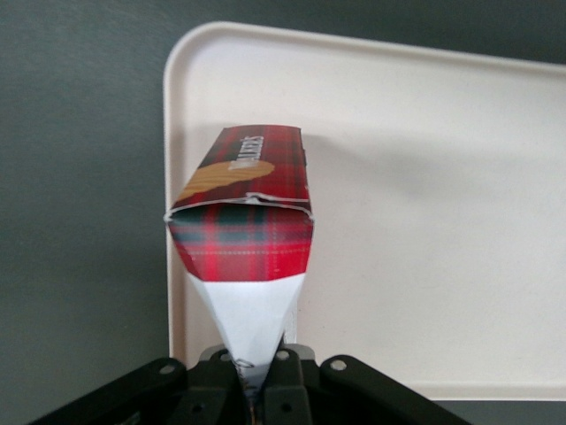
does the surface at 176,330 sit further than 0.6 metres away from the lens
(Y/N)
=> N
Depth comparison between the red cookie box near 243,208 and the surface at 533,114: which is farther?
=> The surface at 533,114 is farther.
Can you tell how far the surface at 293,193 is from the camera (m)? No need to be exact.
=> The camera is 0.10 metres from the surface at 293,193.
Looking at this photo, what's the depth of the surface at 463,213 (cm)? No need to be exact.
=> Close to 24 centimetres.
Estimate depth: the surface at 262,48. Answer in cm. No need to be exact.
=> I'd say 20 centimetres.
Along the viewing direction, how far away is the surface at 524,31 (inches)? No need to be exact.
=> It's 8 inches away.
